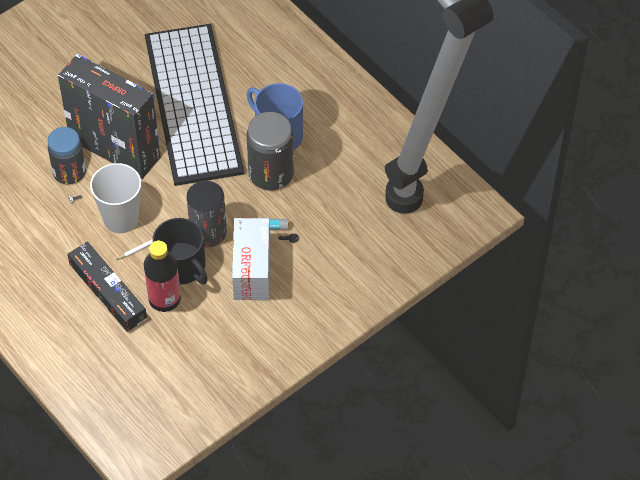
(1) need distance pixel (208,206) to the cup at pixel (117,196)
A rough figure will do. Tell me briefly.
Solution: Approximately 0.2 meters.
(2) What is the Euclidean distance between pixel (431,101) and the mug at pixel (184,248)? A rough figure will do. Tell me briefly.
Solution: Approximately 0.6 meters.
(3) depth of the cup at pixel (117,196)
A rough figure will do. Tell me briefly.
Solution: Looks like 3.4 meters.
